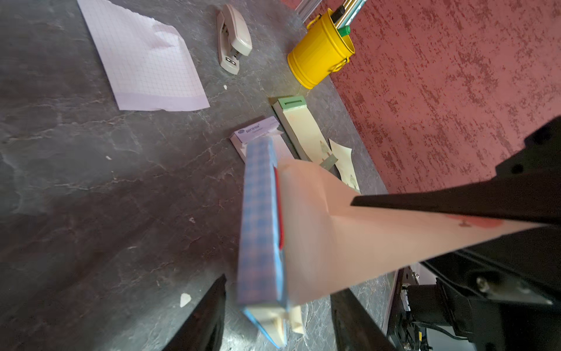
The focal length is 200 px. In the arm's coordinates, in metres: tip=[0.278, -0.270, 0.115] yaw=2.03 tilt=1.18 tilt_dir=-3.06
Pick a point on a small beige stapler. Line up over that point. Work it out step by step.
Small beige stapler: at (234, 39)
Going straight down, the gripper lands at: (278, 285)
Gap right in the image ≈ -0.026 m
Gap up in the image ≈ 0.276 m
Image right, in the arm's axes = (cos(yaw), sin(yaw)) = (cos(2.03), sin(2.03)) = (-0.443, 0.896)
Image up, in the arm's axes = (-sin(yaw), cos(yaw)) = (-0.896, -0.443)
Move = gap right * image right + gap up * image up = -0.026 * (-0.443, 0.896) + 0.276 * (-0.896, -0.443) = (-0.236, -0.146) m
Target = tip + move = (0.278, -0.270) + (-0.236, -0.146) = (0.042, -0.416) m
Length of the move = sqrt((-0.236)^2 + (-0.146)^2) = 0.278 m
Already lined up (within 0.02 m)? 0.278 >= 0.02, so no
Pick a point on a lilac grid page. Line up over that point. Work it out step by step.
Lilac grid page: at (145, 55)
Going straight down, the gripper lands at: (278, 285)
Gap right in the image ≈ -0.101 m
Gap up in the image ≈ 0.198 m
Image right, in the arm's axes = (cos(yaw), sin(yaw)) = (cos(2.03), sin(2.03)) = (-0.443, 0.896)
Image up, in the arm's axes = (-sin(yaw), cos(yaw)) = (-0.896, -0.443)
Move = gap right * image right + gap up * image up = -0.101 * (-0.443, 0.896) + 0.198 * (-0.896, -0.443) = (-0.133, -0.178) m
Target = tip + move = (0.278, -0.270) + (-0.133, -0.178) = (0.145, -0.448) m
Length of the move = sqrt((-0.133)^2 + (-0.178)^2) = 0.222 m
Already lined up (within 0.02 m)? 0.222 >= 0.02, so no
